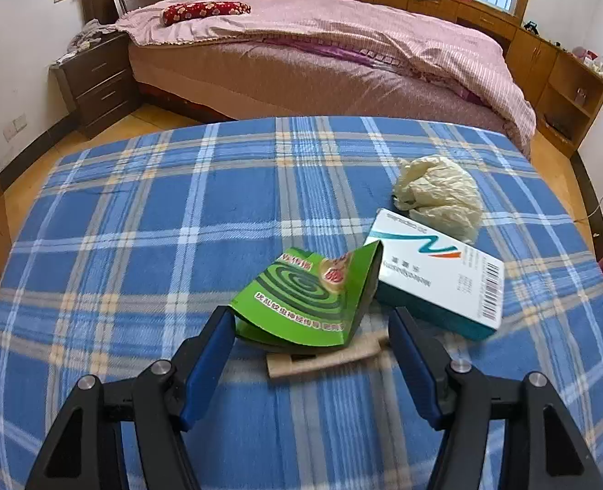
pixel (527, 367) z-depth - 11.8 cm
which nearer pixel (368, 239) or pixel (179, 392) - pixel (179, 392)
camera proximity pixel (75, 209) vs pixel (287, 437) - pixel (287, 437)
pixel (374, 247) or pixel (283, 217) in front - pixel (374, 247)
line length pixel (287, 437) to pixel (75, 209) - 23.2 cm
